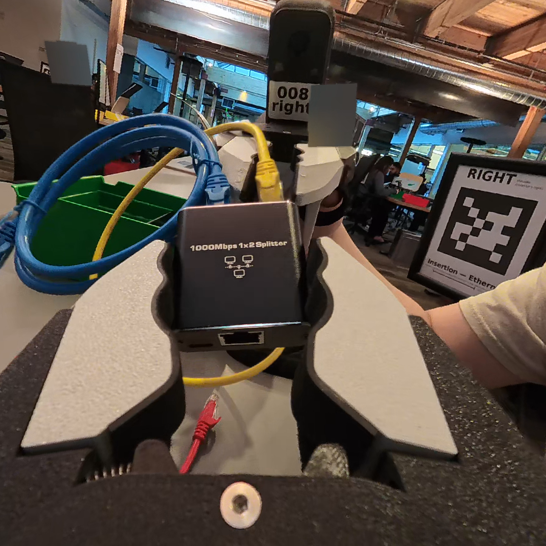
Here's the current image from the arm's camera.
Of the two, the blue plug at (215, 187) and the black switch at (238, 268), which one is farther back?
The blue plug

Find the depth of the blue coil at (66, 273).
About 6.1in

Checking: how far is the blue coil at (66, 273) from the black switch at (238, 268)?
About 3.5in

